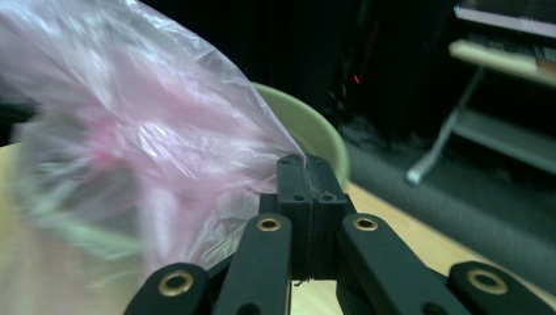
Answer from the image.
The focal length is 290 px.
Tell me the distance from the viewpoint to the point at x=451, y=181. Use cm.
168.9 centimetres or so.
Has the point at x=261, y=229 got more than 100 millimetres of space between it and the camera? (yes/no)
no
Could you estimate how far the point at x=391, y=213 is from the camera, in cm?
I'd say 45.7 centimetres.
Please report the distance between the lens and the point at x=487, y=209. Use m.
Roughly 1.526 metres.
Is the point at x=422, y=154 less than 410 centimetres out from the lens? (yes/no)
yes
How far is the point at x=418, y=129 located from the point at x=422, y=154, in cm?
My estimate is 17.3 centimetres.
